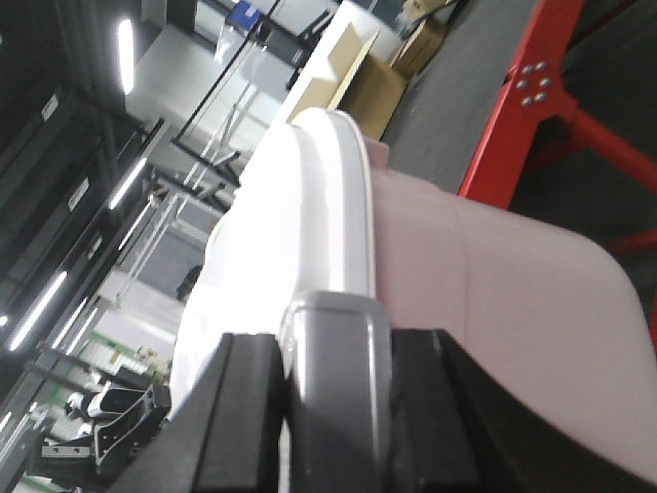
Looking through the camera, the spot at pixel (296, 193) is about 7.6 inches away.
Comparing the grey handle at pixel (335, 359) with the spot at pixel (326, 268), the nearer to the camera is the grey handle at pixel (335, 359).
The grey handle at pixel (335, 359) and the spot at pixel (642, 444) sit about 7.1 inches from each other.
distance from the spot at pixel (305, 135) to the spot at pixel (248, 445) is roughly 6.5 inches
